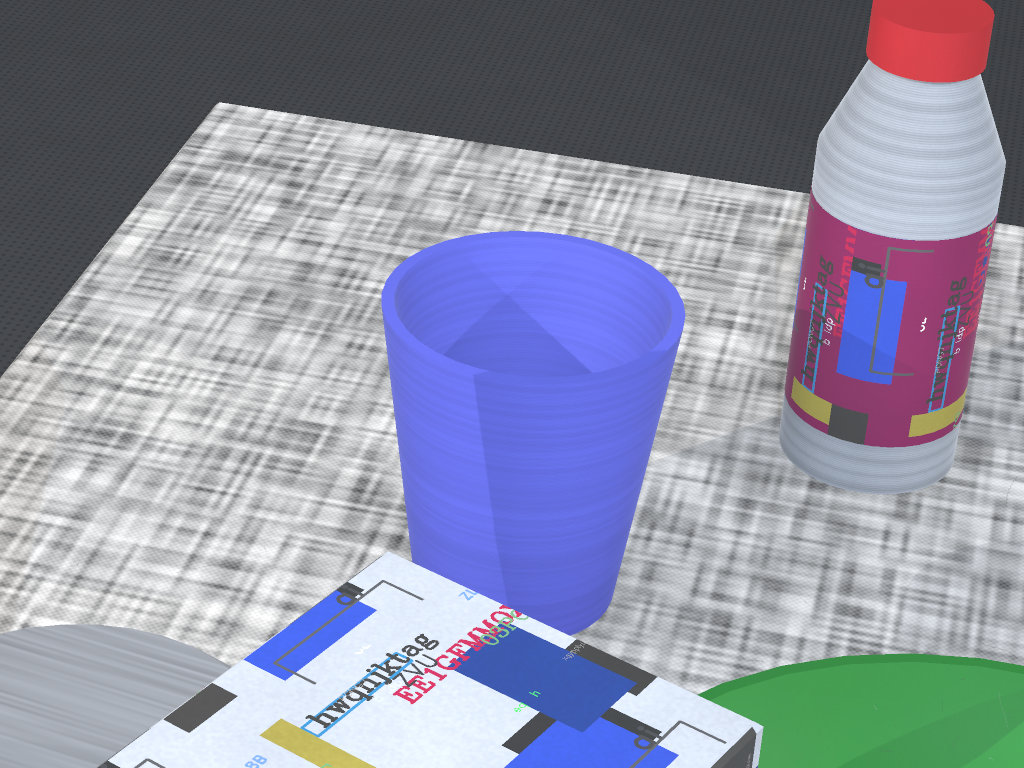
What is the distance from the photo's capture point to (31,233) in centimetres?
228.5

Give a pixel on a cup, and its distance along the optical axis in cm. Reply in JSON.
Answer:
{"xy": [526, 446], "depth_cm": 57.5}

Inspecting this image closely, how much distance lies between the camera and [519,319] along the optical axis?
2.064ft

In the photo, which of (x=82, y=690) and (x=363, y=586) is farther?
(x=82, y=690)

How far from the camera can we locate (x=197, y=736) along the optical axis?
339 mm

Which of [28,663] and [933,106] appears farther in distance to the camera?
[933,106]

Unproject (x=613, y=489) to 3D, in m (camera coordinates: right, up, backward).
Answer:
(0.024, -0.025, -0.593)

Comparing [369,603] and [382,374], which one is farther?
[382,374]

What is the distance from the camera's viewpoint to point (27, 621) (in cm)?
61.1

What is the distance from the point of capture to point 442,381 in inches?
22.49

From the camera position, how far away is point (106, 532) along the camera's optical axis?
0.644 m

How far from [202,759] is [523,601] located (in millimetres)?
274

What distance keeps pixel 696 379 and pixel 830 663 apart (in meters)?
0.180

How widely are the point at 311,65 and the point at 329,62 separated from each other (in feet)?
0.066

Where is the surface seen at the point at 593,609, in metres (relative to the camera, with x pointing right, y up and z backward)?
(0.020, -0.055, -0.618)

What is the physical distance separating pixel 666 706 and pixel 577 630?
27.0 cm

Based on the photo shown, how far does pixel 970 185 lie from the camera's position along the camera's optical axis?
63.4cm

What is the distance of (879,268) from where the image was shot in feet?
2.110
